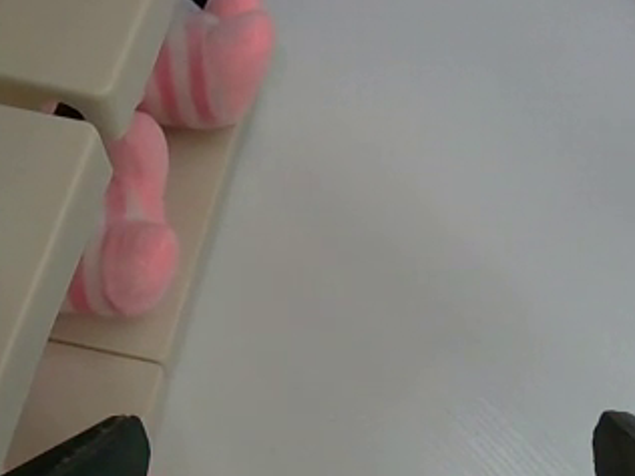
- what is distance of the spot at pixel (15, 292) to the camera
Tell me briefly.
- Roughly 21.6 centimeters.
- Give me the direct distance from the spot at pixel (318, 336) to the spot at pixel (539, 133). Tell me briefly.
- Around 22.1 centimeters, point to point.
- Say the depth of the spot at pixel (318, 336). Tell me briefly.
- 46.4 centimeters, roughly.
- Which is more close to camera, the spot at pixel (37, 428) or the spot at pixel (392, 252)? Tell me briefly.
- The spot at pixel (37, 428) sits closer.
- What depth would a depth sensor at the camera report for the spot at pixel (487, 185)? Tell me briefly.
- Roughly 52.6 centimeters.
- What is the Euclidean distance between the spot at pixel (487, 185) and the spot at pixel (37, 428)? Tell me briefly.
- Estimated: 31.5 centimeters.
